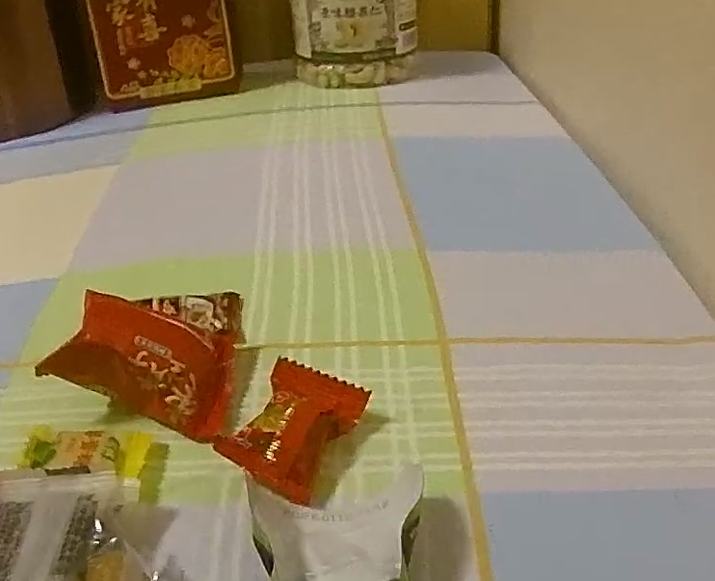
Is the surface at (366,0) further away from the camera than the surface at (26,217)? Yes or no?
yes

Between the surface at (522,87) and the surface at (599,487), which is nearer the lens? Answer in a sentence.
Of the surface at (599,487) and the surface at (522,87), nearest the camera position is the surface at (599,487).

Looking at this photo, what's the depth of the surface at (575,317)? Answer in a sentence.
The distance from the camera to the surface at (575,317) is 11.2in.

How far is the surface at (391,341) from me, looking through this camera? Answer in a sentence.
The camera sees the surface at (391,341) at a depth of 10.9in.

How far away from the viewer does the surface at (113,324) sit? Answer in a sentence.
The surface at (113,324) has a depth from the camera of 9.5in.

